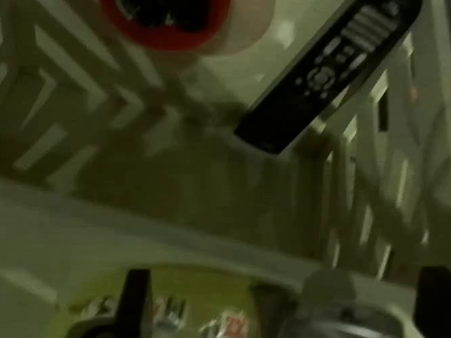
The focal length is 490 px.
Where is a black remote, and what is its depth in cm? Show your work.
Position in the image: (350, 49)
Opposite edges: (312, 46), (352, 82)
Size in pixels = sqrt((352 - 312)**2 + (82 - 46)**2) = 54 px
Physical size ~ 5.4 cm
Distance from the camera = focal length * physical size / size in pixels = 490 * 5.4 / 54 = 49.0 cm
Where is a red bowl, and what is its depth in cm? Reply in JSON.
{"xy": [167, 38], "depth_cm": 45.4}
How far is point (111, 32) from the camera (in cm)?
52.0
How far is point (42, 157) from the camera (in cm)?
53.1
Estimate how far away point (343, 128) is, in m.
0.536
